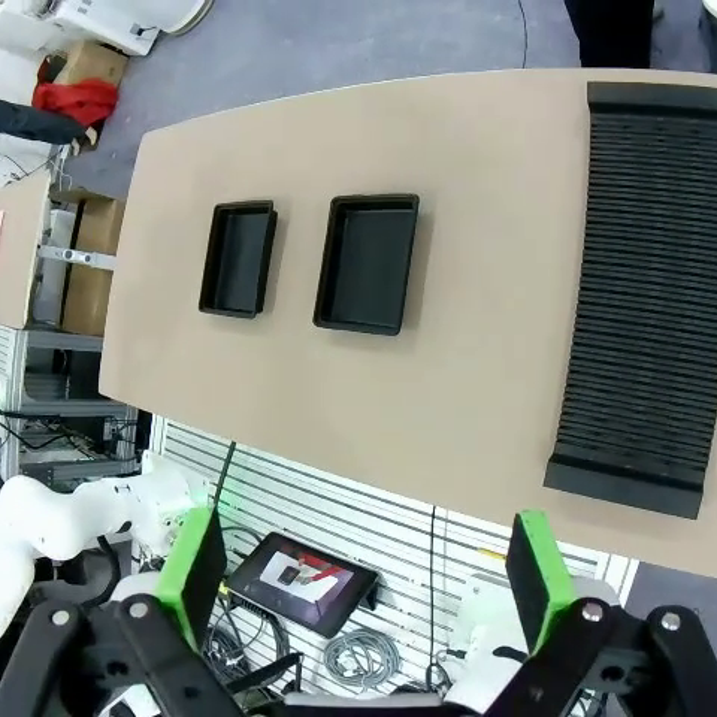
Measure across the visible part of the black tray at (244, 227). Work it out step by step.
Real size ≈ 19.2 cm
Edge pixels: (229, 316), (246, 202)
Size in the image = √((246 - 229)² + (316 - 202)²) = 115 px
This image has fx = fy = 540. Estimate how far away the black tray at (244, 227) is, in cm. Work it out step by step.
Distance = focal length · real size / size in the image = 540 · 19.2 / 115 = 90.2 cm
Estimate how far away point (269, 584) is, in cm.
87.9
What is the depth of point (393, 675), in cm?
83.6
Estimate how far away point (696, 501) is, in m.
0.47
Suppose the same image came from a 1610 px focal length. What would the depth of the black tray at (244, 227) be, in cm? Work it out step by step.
Distance = focal length · real size / size in the image = 1610 · 19.2 / 115 = 268.8 cm
